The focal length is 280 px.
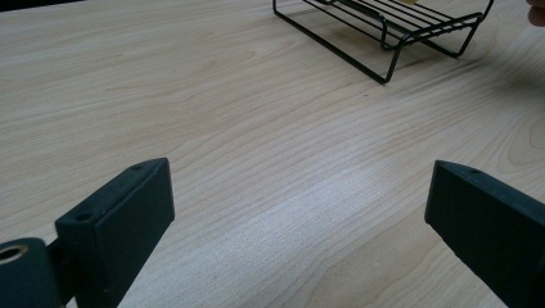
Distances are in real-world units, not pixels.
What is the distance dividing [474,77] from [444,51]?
0.161ft

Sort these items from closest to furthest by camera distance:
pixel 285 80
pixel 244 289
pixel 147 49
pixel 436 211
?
1. pixel 436 211
2. pixel 244 289
3. pixel 285 80
4. pixel 147 49

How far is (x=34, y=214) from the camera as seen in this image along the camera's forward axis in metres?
0.15

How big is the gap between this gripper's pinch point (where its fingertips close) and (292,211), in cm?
5.3

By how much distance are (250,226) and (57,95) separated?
0.20 m

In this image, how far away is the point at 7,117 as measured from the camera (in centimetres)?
21.0

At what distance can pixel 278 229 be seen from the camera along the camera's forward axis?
152mm

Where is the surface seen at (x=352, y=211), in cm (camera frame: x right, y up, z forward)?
(4.6, -3.3, 16.0)

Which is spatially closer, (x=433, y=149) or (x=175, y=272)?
(x=175, y=272)

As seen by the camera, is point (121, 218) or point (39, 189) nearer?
point (121, 218)

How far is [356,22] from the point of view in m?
0.34

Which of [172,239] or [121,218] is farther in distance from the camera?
[172,239]

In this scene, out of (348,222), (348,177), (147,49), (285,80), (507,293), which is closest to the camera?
(507,293)

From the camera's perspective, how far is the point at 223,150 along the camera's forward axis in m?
0.19

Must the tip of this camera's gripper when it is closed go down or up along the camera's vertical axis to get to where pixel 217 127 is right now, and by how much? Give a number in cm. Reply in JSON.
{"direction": "up", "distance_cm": 2.7}

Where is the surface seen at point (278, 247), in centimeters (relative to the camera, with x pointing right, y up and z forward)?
(0.3, -4.8, 14.5)

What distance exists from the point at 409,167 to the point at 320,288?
10.1 centimetres

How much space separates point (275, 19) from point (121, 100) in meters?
0.21

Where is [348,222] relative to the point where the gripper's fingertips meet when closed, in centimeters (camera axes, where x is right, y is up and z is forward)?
(3.3, -3.1, 4.2)

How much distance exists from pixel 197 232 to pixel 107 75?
18.9 centimetres

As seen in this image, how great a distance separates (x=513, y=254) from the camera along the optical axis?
0.06 meters

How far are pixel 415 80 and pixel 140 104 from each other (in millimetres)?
242

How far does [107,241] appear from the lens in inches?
2.42

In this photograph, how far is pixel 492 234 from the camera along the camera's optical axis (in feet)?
0.23

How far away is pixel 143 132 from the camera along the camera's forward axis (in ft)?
0.66

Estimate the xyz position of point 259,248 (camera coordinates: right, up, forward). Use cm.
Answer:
(-0.7, -4.9, 14.5)

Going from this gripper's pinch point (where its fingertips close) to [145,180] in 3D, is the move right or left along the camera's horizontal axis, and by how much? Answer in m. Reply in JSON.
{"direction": "left", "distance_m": 0.046}
